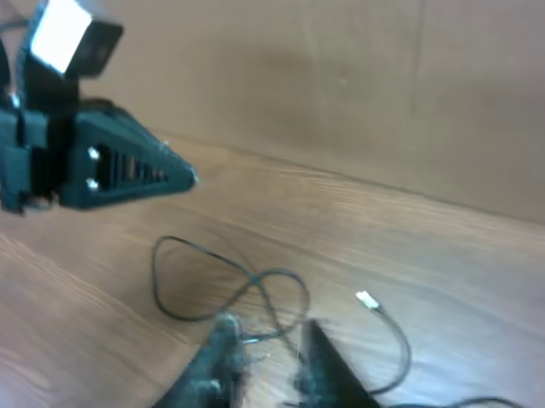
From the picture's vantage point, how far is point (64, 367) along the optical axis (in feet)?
2.046

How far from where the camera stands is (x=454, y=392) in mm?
463

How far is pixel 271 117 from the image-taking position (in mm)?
650

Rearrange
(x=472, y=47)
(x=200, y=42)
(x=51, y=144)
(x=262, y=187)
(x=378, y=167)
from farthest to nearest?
(x=262, y=187), (x=378, y=167), (x=200, y=42), (x=472, y=47), (x=51, y=144)

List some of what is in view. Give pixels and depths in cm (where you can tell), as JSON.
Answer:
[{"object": "whitish plug", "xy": [367, 300], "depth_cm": 55.5}, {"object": "cables", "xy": [161, 272]}]

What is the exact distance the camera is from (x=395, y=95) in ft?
1.590

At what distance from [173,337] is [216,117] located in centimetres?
41.8

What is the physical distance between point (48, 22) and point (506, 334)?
588mm

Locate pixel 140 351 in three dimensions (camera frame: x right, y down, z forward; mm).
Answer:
(-217, 243, 604)

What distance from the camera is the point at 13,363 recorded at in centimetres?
65.5

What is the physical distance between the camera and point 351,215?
2.109 feet

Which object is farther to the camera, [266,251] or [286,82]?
[266,251]

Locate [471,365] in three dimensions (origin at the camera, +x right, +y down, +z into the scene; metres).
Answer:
(0.260, 0.211, 0.474)

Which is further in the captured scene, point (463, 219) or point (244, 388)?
point (463, 219)

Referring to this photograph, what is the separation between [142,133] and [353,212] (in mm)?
462

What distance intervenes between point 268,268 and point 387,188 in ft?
0.834

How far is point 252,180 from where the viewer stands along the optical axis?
29.37 inches

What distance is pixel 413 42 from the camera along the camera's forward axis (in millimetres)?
412
